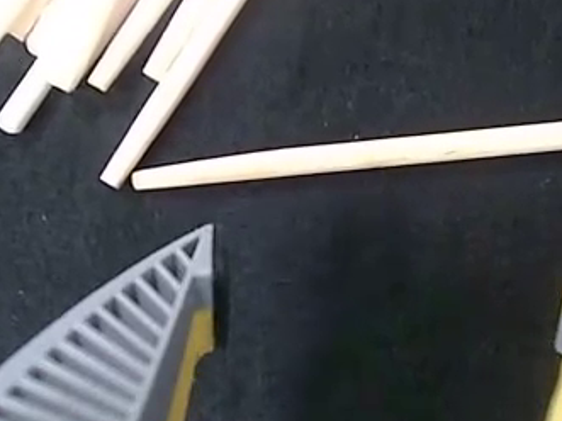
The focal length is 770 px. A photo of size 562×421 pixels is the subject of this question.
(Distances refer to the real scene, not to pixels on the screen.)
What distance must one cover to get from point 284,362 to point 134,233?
0.04m

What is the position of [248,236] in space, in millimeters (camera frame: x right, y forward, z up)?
(-7, 163, -5)

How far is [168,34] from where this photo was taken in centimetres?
16.5

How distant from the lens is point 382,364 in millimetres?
160

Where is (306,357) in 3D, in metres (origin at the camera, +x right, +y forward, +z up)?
(0.005, 0.161, -0.030)

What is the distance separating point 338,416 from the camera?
0.16 m

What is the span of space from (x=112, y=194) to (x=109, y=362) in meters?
0.07

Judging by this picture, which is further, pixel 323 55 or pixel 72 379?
pixel 323 55

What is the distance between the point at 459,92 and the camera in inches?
6.37

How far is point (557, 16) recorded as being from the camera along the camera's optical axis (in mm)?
161

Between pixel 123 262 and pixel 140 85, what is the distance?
0.04 meters

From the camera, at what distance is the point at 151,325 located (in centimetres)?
11.0

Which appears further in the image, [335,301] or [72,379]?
[335,301]

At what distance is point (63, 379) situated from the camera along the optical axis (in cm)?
9.9

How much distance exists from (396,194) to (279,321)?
1.40 inches

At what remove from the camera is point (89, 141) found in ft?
0.55

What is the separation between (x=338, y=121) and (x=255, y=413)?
0.203 feet

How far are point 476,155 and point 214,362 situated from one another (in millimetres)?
68

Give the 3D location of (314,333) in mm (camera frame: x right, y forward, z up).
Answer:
(7, 161, -25)

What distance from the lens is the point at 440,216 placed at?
0.16 metres
